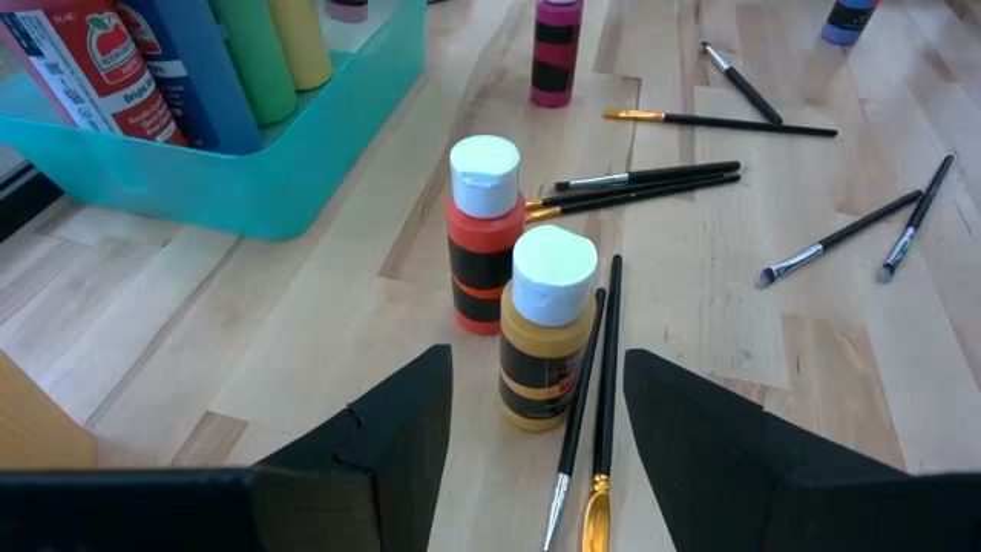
Q: Report the horizontal and vertical correction that brings the gripper in line with the red bottle located at (72, 43). I need it in centimeters.
A: left by 21.7 cm; up by 8.2 cm
Q: Along the gripper's axis, how far is the red bottle located at (72, 43) ahead of the jaws in centimeters?
A: 16.8 cm
Q: How much lateral travel brings the tool tip in line with the ochre bottle located at (546, 305) in centimeters?
A: right by 0.7 cm
